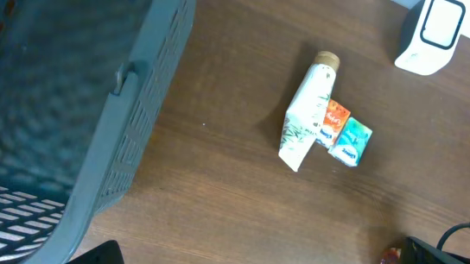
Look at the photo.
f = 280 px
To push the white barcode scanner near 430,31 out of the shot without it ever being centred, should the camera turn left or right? left
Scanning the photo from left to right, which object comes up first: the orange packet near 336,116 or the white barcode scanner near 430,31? the orange packet
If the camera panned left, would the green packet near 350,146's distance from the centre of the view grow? yes
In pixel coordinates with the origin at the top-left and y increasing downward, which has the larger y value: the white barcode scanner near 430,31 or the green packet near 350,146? the green packet
